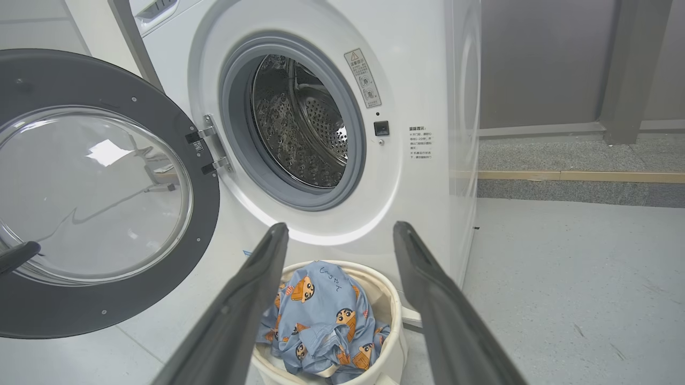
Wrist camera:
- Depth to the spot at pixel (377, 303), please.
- 20.9 inches
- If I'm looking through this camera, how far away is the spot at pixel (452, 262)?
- 18.5 inches
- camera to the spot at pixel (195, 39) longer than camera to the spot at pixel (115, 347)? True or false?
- false
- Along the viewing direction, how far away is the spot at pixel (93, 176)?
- 16.8 inches
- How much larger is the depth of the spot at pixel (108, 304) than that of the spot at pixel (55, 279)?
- 2.7 inches
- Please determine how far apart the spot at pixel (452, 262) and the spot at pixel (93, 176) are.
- 25.0 inches
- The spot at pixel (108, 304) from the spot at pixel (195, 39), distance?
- 19.8 inches
